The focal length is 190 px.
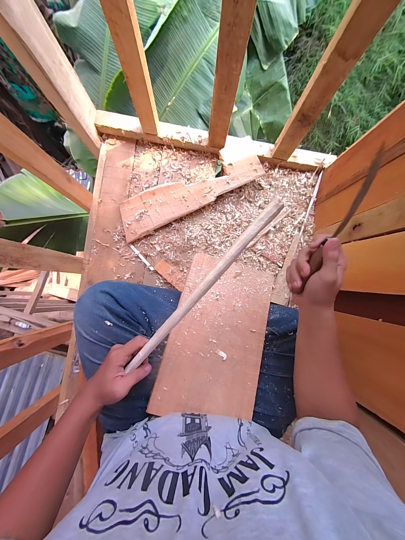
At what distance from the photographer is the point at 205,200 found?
0.57 m

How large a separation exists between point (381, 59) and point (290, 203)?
7.404ft

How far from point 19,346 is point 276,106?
174.6 centimetres

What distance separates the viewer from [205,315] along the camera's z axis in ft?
1.30

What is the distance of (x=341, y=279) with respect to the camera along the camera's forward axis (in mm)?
270

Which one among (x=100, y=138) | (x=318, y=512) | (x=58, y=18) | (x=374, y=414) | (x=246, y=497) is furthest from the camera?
(x=58, y=18)

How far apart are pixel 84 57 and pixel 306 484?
177.0 cm

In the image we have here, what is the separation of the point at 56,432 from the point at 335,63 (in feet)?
2.52

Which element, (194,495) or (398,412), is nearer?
(194,495)

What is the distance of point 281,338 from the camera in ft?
1.34

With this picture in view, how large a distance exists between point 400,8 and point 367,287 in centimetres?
249.9

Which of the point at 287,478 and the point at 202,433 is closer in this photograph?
the point at 287,478

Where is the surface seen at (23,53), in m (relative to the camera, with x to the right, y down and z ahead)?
(-0.337, -0.408, 0.352)

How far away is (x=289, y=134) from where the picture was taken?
19.14 inches

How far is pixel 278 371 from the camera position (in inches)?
15.57

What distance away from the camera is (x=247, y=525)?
6.76 inches

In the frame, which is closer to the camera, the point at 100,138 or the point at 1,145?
the point at 1,145

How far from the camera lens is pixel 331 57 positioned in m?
0.33

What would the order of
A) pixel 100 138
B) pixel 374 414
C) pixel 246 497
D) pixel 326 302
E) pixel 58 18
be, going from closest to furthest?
pixel 246 497
pixel 326 302
pixel 374 414
pixel 100 138
pixel 58 18

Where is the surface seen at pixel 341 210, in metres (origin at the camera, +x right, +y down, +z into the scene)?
(0.362, -0.154, 0.485)

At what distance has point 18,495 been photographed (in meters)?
0.24

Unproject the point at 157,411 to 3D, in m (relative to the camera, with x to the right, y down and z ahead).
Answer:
(-0.083, 0.260, 0.341)

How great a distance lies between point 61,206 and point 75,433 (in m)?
1.06
